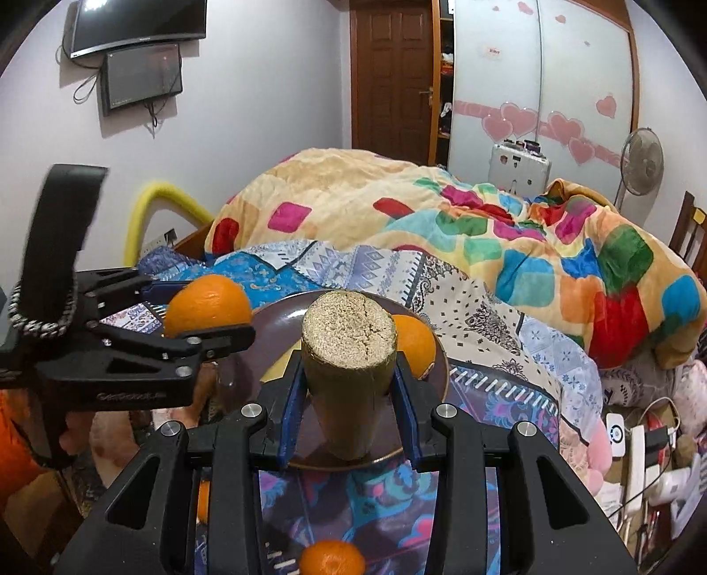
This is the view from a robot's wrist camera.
Input: What's the camera depth reading for the surface at (439, 454) in centimetres?
Output: The camera is 6.2 cm from the surface at (439, 454).
Input: What's the camera depth reading for the surface at (195, 125) in centimetres?
Output: The camera is 105.6 cm from the surface at (195, 125).
Input: What's the camera depth reading for the yellow cane stick at (348, 380) in centimetres?
Output: The camera is 8.5 cm from the yellow cane stick at (348, 380).
Input: What's the camera depth reading for the surface at (193, 105) in centimetres?
Output: The camera is 98.6 cm from the surface at (193, 105).
Input: What's the camera depth reading for the surface at (389, 462) in centimetres?
Output: The camera is 16.7 cm from the surface at (389, 462).
Input: What's the camera depth reading for the surface at (194, 166) in centimetres?
Output: The camera is 115.4 cm from the surface at (194, 166).
Input: how far between the yellow cane stick at (348, 380) and the surface at (194, 166)
Use centimetres.
Output: Just about 149.3 cm.
Input: please estimate depth for the surface at (370, 109)
Use centimetres.
Output: The camera is 219.2 cm from the surface at (370, 109).
